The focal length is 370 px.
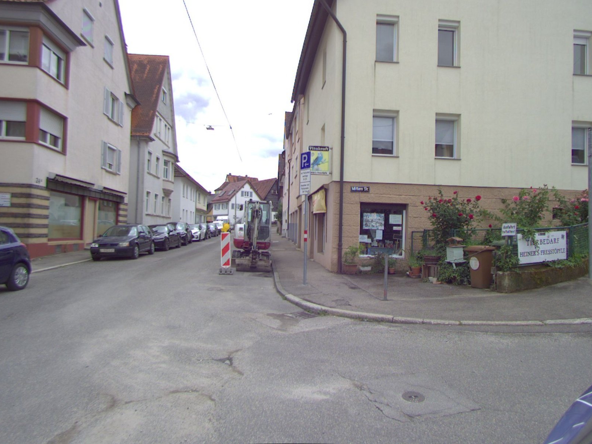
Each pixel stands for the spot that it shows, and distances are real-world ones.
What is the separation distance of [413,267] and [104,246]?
11.6m

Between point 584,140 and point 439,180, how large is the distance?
18.9 feet

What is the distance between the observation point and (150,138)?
27793mm

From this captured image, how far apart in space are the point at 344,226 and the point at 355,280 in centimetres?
237

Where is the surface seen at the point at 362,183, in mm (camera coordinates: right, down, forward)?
(2121, -1181, 11777)

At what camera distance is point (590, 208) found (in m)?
9.95

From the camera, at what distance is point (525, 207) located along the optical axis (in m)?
10.2

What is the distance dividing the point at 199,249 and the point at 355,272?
11.9m

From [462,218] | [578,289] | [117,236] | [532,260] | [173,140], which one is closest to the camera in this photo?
[578,289]

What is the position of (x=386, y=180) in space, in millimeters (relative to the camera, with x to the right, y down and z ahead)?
(2904, -1296, 11833)

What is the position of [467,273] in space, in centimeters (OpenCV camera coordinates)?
(409, 119, 882)

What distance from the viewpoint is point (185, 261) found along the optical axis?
14.1 metres

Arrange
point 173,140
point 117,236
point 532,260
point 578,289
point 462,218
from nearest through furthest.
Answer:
1. point 578,289
2. point 532,260
3. point 462,218
4. point 117,236
5. point 173,140

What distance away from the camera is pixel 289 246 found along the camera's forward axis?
24.3 m

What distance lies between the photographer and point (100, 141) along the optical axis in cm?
2003

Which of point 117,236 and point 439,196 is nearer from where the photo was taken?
point 439,196

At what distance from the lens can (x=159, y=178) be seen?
3153 cm

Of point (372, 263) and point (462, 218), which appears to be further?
point (372, 263)

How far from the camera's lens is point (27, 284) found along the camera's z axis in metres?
8.92

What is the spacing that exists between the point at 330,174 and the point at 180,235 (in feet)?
46.5

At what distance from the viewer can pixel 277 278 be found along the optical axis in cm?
997

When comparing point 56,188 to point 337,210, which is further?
point 56,188

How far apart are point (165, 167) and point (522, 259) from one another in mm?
31186
